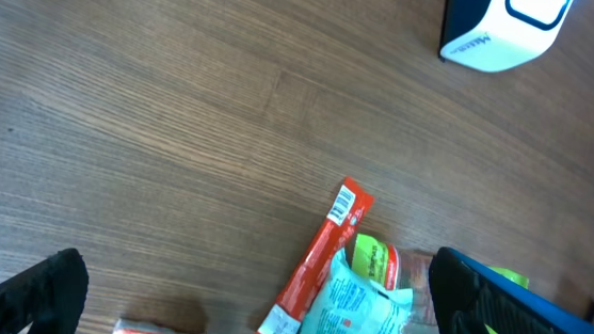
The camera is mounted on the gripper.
[request] Say how far the tool tip is from the packet at <352, 203>.
[reply] 22.8 centimetres
